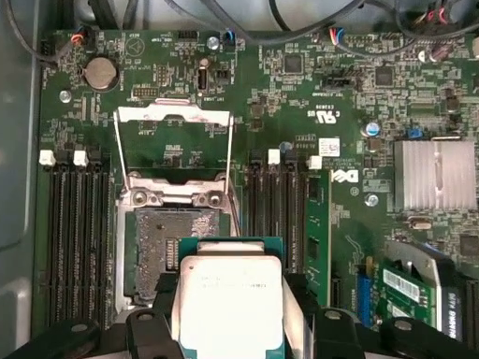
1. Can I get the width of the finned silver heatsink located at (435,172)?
Approx. 4.6cm.
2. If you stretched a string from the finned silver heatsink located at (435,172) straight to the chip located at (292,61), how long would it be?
Approx. 10.9cm.
